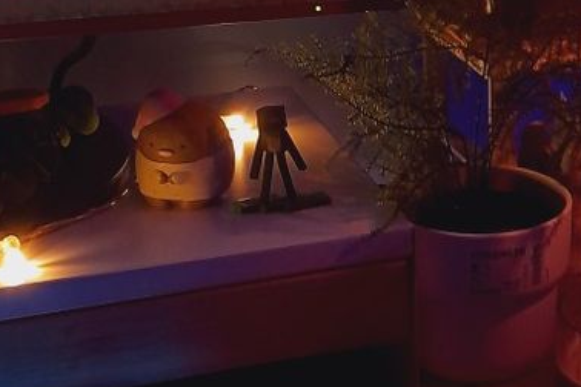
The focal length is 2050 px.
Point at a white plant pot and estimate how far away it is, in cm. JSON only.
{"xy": [491, 292], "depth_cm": 130.8}
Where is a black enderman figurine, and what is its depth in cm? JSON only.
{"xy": [278, 154], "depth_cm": 132.0}
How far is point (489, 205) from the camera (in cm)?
137.0
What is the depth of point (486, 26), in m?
1.36
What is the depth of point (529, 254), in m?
1.31
